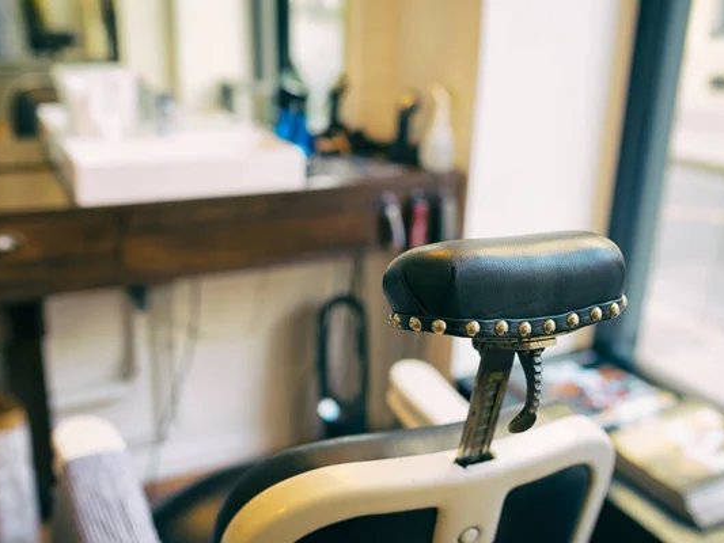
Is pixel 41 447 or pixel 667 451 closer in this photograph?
pixel 667 451

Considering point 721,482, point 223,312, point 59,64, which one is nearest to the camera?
point 721,482

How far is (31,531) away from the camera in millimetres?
1786

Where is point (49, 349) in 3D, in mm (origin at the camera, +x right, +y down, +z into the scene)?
(-833, 208, 1948)

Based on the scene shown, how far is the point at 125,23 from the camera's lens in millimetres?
1801

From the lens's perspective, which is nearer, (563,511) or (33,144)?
(563,511)

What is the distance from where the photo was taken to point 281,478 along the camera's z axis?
0.73 meters

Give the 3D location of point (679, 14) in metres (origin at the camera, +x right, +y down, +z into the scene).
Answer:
(0.74, -0.60, 1.71)

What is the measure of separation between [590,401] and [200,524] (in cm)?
92

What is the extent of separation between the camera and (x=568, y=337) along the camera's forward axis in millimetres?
2063

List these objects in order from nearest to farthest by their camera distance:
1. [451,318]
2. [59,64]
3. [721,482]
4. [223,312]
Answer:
[451,318] → [721,482] → [59,64] → [223,312]

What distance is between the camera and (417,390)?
4.16ft

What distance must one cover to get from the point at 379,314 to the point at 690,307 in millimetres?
901

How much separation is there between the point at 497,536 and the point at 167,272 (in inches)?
38.6

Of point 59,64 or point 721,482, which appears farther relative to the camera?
point 59,64

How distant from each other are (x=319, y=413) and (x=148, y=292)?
2.07ft

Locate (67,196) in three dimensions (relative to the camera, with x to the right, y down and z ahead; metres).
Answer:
(-0.63, -0.16, 1.55)

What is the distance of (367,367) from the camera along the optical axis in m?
2.20

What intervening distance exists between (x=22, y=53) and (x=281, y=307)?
37.6 inches

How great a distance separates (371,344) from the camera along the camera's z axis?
2303 mm

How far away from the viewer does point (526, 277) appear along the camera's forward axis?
0.67 meters

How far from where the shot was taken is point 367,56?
210 cm

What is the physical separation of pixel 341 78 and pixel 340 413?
994 millimetres
